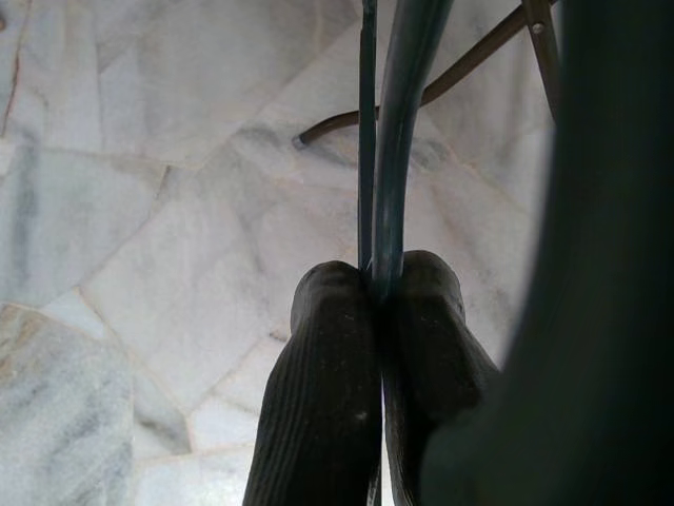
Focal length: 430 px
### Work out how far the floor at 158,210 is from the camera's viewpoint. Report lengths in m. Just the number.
0.805

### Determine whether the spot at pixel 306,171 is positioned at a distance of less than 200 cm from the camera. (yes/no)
yes

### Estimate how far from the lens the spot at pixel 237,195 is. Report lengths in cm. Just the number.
78.6

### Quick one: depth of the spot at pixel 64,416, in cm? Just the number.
74.3

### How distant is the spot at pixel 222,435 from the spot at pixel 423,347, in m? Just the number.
0.713

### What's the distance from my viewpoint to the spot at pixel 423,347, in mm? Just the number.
72

